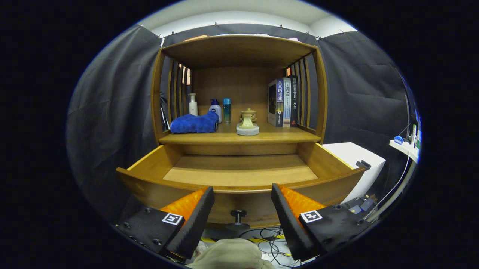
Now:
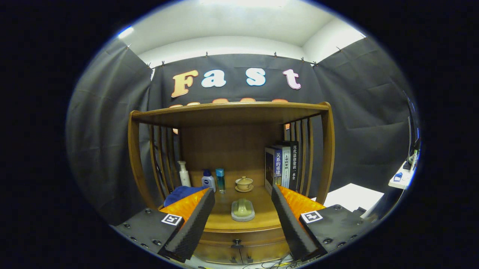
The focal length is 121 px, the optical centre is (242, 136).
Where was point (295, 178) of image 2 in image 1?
[296, 107]
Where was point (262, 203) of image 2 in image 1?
[265, 128]
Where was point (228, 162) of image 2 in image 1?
[234, 96]
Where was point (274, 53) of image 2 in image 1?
[280, 25]
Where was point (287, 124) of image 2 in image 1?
[288, 68]
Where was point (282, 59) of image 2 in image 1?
[288, 30]
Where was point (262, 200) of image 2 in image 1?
[265, 127]
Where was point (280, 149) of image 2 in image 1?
[281, 79]
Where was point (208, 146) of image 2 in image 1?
[218, 83]
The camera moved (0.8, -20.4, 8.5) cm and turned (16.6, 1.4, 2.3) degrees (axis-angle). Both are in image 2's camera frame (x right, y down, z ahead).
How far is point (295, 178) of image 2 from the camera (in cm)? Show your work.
In image 1: (296, 107)
Lens distortion: too large to triangulate
Depth ≈ 42.0 cm
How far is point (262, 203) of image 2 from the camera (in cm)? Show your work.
In image 1: (265, 128)
Lens distortion: too large to triangulate
Depth ≈ 40.6 cm
